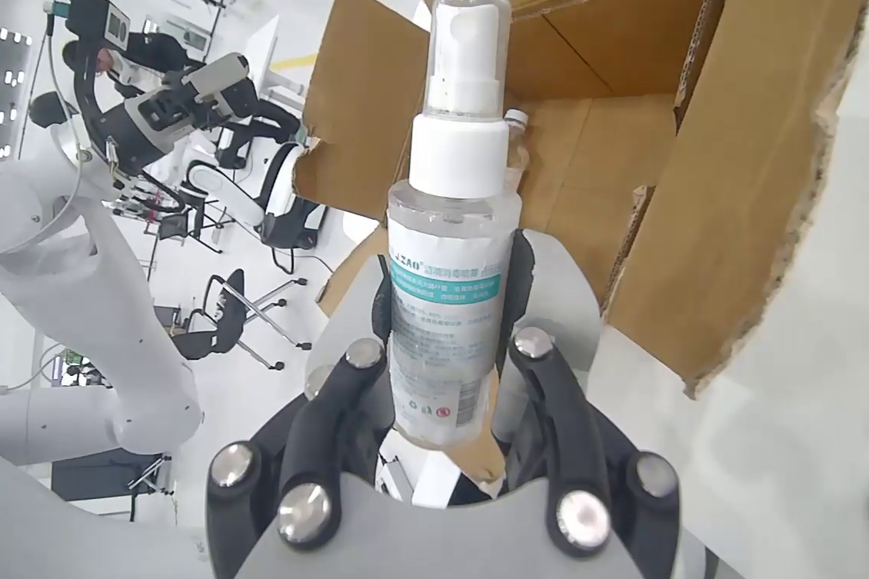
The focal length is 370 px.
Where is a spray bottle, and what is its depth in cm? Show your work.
Position in the image: (454, 219)
Edge pixels: (389, 209), (517, 226)
Span in pixels = sqrt((517 - 389)**2 + (226 - 209)**2) = 129 px
Physical span ~ 3.6 cm
Distance from the camera = focal length * physical span / span in pixels = 370 * 3.6 / 129 = 10.3 cm
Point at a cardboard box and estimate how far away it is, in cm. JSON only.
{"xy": [717, 70], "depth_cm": 16.9}
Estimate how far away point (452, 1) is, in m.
0.09
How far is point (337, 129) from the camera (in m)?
0.40
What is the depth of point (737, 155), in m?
0.14
